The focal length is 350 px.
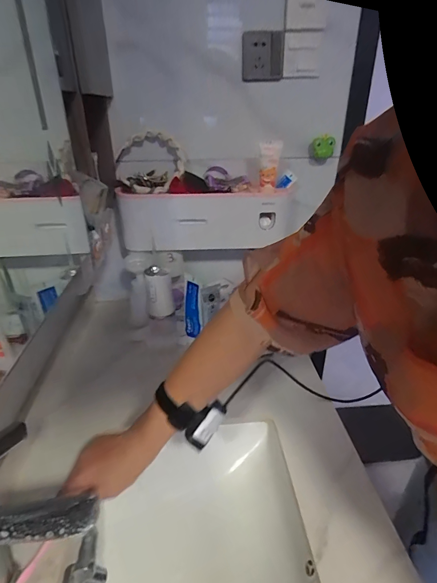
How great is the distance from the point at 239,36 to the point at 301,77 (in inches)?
45.13

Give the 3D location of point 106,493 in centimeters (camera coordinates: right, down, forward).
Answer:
(-14.3, 25.7, 44.5)

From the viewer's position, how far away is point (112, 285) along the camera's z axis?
94.6 centimetres

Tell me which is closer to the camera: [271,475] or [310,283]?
[310,283]

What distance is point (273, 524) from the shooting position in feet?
1.810

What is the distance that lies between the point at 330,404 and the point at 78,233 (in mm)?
646

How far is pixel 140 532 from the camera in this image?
52.4cm

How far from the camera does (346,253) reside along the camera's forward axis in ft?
1.003

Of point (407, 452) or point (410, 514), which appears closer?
point (410, 514)

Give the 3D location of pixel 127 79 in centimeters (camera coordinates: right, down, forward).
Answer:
(-23.4, -54.8, 90.4)

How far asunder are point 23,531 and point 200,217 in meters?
0.631

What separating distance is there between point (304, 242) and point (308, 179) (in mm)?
612

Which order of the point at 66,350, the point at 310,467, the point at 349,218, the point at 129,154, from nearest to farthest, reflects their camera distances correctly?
the point at 349,218, the point at 310,467, the point at 66,350, the point at 129,154

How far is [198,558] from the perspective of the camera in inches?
20.53

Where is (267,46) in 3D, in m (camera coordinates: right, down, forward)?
(0.102, -0.514, 0.732)

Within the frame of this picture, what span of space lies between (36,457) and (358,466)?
0.494m

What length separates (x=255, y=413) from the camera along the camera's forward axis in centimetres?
63.1

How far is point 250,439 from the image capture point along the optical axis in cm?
61.6

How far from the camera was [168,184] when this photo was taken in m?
0.811

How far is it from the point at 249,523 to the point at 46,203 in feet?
2.407

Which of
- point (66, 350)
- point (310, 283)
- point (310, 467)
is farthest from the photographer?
point (66, 350)

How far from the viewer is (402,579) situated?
0.402 meters

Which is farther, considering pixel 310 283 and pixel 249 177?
pixel 249 177
